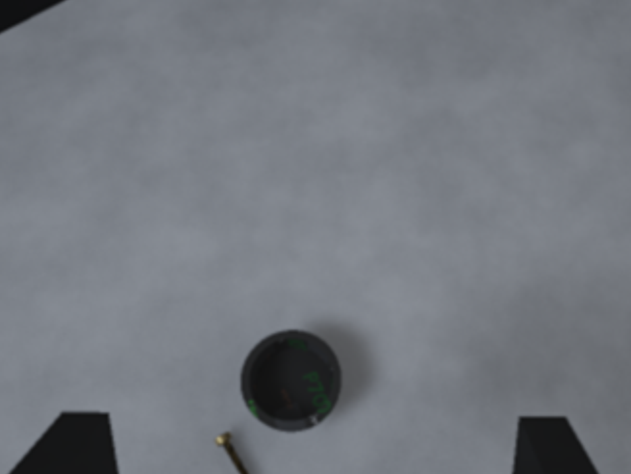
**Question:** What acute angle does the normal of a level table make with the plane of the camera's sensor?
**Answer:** Approximately 65°

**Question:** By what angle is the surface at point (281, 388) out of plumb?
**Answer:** Approximately 90°

